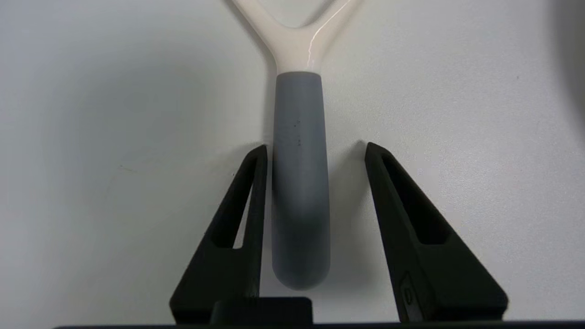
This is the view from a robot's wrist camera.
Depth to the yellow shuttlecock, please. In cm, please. Not visible.
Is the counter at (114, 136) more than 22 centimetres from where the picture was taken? No.
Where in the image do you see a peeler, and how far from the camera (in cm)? (299, 174), 11.9 centimetres
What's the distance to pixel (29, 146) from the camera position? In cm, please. 13.6
